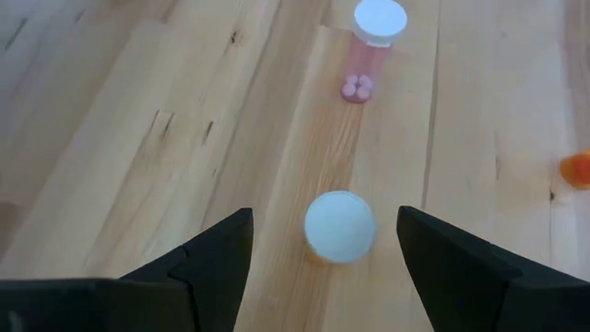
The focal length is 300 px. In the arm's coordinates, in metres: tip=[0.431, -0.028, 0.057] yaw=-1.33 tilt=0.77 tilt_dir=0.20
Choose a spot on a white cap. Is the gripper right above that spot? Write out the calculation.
White cap: pixel (370, 26)
Spot straight below the gripper: (325, 220)
Offset right in the picture: about 0.024 m
Offset up in the picture: about 0.093 m
Picture right, in the arm's axes = (cos(yaw), sin(yaw)) = (cos(-1.33), sin(-1.33)) = (0.238, -0.971)
Picture up, in the arm's axes = (-sin(yaw), cos(yaw)) = (0.971, 0.238)
Move = offset right * picture right + offset up * picture up = 0.024 * (0.238, -0.971) + 0.093 * (0.971, 0.238) = (0.096, -0.001) m
New position = tip + move = (0.431, -0.028) + (0.096, -0.001) = (0.527, -0.029) m
Length of the move = sqrt(0.096^2 + (-0.001)^2) = 0.096 m
Lined up (within 0.02 m)? 0.096 >= 0.02, so no
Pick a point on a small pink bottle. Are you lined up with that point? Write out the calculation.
Small pink bottle: pixel (373, 52)
Spot straight below the gripper: (325, 220)
Offset right in the picture: about 0.029 m
Offset up in the picture: about 0.088 m
Picture right, in the arm's axes = (cos(yaw), sin(yaw)) = (cos(-1.33), sin(-1.33)) = (0.238, -0.971)
Picture up, in the arm's axes = (-sin(yaw), cos(yaw)) = (0.971, 0.238)
Move = offset right * picture right + offset up * picture up = 0.029 * (0.238, -0.971) + 0.088 * (0.971, 0.238) = (0.092, -0.007) m
New position = tip + move = (0.431, -0.028) + (0.092, -0.007) = (0.523, -0.035) m
Length of the move = sqrt(0.092^2 + (-0.007)^2) = 0.092 m
Lined up (within 0.02 m)? 0.092 >= 0.02, so no
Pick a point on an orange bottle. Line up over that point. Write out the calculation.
Orange bottle: pixel (574, 167)
Spot straight below the gripper: (325, 220)
Offset right in the picture: about 0.160 m
Offset up in the picture: about 0.047 m
Picture right, in the arm's axes = (cos(yaw), sin(yaw)) = (cos(-1.33), sin(-1.33)) = (0.238, -0.971)
Picture up, in the arm's axes = (-sin(yaw), cos(yaw)) = (0.971, 0.238)
Move = offset right * picture right + offset up * picture up = 0.160 * (0.238, -0.971) + 0.047 * (0.971, 0.238) = (0.084, -0.144) m
New position = tip + move = (0.431, -0.028) + (0.084, -0.144) = (0.515, -0.172) m
Length of the move = sqrt(0.084^2 + (-0.144)^2) = 0.167 m
Lined up already (within 0.02 m)? 0.167 >= 0.02, so no
